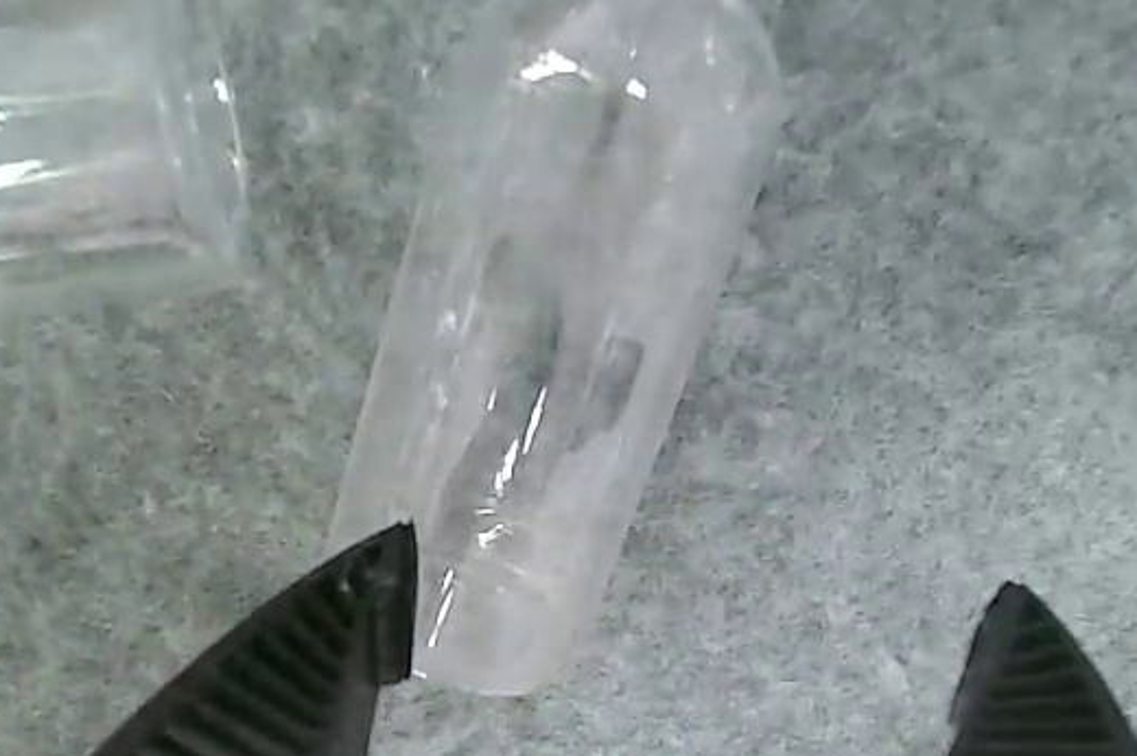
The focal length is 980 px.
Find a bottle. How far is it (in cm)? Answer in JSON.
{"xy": [600, 145], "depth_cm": 15.1}
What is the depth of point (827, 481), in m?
0.176
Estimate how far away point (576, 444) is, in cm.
16.8
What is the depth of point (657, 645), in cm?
18.4
